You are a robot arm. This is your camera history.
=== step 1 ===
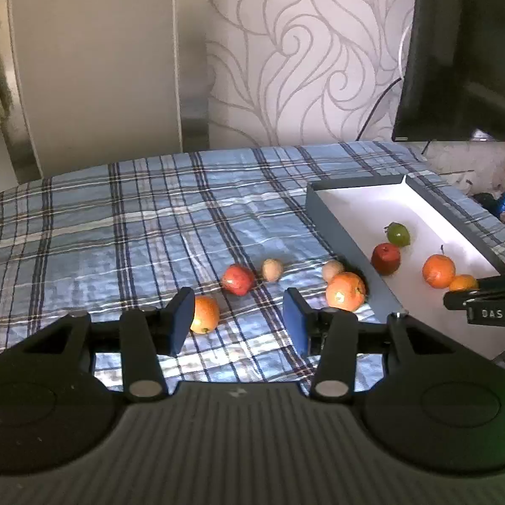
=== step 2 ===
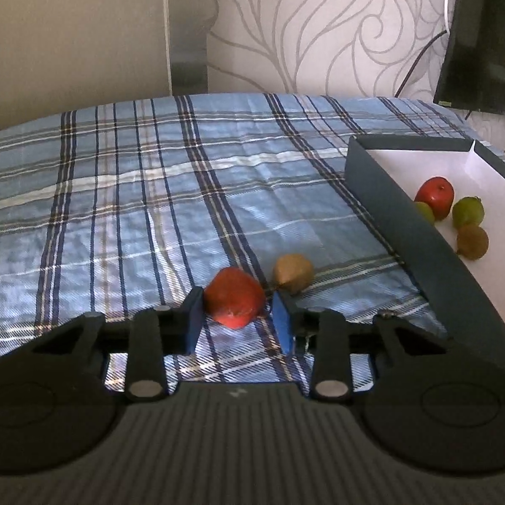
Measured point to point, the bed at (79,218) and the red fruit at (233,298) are 15.0 cm apart.
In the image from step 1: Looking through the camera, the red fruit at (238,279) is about 29.0 cm away.
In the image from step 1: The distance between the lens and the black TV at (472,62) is 61.4 cm.
